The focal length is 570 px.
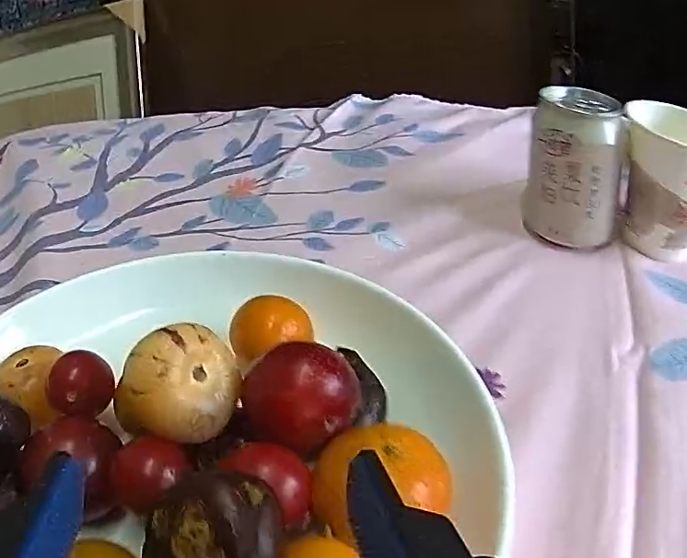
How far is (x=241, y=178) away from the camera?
444 millimetres

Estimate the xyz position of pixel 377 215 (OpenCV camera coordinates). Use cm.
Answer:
(2.4, -4.3, 38.6)

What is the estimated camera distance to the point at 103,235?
0.393 metres

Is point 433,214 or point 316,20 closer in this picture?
point 433,214

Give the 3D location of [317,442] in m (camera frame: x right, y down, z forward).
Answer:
(-0.008, 0.053, 0.180)

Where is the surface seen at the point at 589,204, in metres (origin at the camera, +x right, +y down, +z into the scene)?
(0.155, -0.047, 0.327)

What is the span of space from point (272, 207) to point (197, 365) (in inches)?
9.27

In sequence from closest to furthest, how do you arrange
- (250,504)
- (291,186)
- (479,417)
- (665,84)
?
(250,504) → (479,417) → (291,186) → (665,84)

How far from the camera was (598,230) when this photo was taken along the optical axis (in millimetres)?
337

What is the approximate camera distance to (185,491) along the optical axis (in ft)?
0.479

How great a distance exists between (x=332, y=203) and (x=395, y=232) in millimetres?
58

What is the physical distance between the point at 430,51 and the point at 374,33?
0.113 metres

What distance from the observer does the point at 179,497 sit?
145mm

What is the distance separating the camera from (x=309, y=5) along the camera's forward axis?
1.031 meters

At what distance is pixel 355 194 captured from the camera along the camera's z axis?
0.411 m

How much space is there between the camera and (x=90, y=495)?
6.77 inches

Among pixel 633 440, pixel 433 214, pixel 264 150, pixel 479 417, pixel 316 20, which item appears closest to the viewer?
pixel 479 417

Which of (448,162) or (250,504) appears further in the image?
(448,162)

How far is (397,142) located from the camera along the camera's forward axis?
1.569 ft

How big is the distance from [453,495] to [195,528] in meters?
0.092

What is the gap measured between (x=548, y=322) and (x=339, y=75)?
913 millimetres

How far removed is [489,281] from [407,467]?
17.7cm

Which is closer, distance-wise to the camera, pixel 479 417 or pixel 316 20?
pixel 479 417
